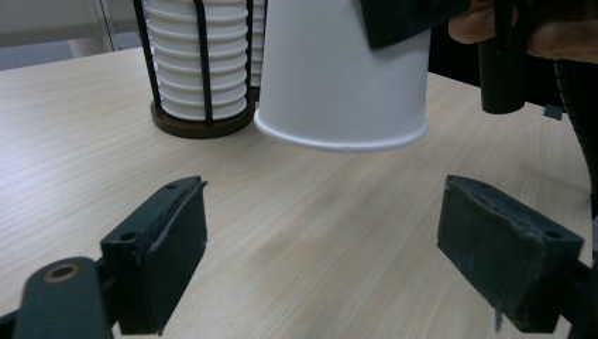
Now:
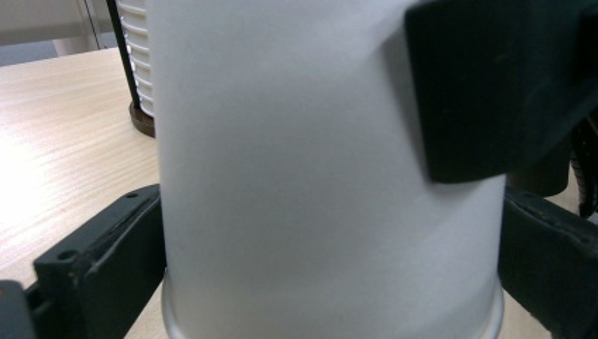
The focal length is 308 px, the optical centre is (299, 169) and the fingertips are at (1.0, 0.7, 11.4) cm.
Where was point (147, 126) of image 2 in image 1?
[168, 124]
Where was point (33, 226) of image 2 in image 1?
[65, 217]
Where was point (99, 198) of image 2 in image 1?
[125, 192]
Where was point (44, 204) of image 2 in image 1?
[73, 197]
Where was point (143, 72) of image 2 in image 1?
[165, 73]
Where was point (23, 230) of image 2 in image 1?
[56, 221]
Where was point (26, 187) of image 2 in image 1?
[56, 180]
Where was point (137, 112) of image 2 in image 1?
[158, 111]
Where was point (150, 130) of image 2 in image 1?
[171, 129]
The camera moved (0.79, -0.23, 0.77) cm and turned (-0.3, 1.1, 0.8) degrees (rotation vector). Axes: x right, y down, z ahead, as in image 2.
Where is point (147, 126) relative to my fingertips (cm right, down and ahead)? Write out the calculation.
Same point in image 1: (168, 124)
Lens distortion: small
Without the rotation = (168, 124) rotated by (0.3, -1.1, -0.8) degrees = (160, 124)
Parallax in x = 160 - 147 = 13 px
Pixels from centre = 160 - 299 = -139 px
Depth = (focal length * move right - pixels from centre * move ahead) / parallax = (308 * 0.79 - (-139) * 0.77) / 13 = (243.32 - (-107.03)) / 13 = 350.35 / 13 = 27.0 cm
Right of the camera = (x - centre x) * depth / focal length = (147 - 299) * 27.0 / 308 = -13.3 cm
Down from the camera = (y - centre y) * depth / focal length = (126 - 169) * 27.0 / 308 = -3.8 cm
From the fingertips = (right, down, depth) - fingertips = (-13.3, -3.8, 27.0) - (1.0, 0.7, 11.4) = (-14.3, -4.5, 15.6) cm
Would closing now pinch that exact spot? no
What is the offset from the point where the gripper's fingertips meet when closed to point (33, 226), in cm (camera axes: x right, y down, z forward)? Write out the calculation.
Same point in image 1: (65, 217)
Lens distortion: small
Without the rotation = (65, 217) rotated by (0.3, -1.1, -0.8) degrees = (56, 219)
Parallax in x = 56 - 33 = 23 px
Pixels from centre = 56 - 299 = -243 px
Depth = (focal length * move right - pixels from centre * move ahead) / parallax = (308 * 0.79 - (-243) * 0.77) / 23 = (243.32 - (-187.11)) / 23 = 430.43 / 23 = 18.7 cm
Right of the camera ≈ -16.4 cm
Down from the camera ≈ 3.5 cm
From the fingertips = (right, down, depth) - fingertips = (-16.4, 3.5, 18.7) - (1.0, 0.7, 11.4) = (-17.4, 2.8, 7.3) cm
Would closing now pinch that exact spot? no
